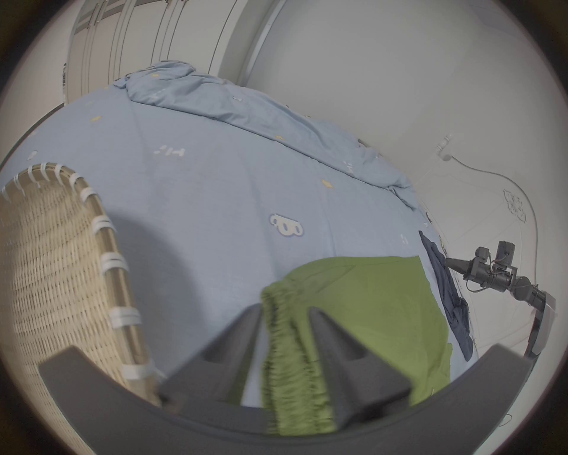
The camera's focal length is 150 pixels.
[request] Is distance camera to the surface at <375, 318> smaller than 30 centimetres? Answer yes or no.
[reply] Yes.
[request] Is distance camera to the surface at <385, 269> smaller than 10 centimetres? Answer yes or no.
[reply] No.
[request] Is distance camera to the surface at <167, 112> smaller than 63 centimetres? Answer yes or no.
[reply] Yes.
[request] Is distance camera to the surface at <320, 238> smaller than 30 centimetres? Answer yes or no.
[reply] Yes.
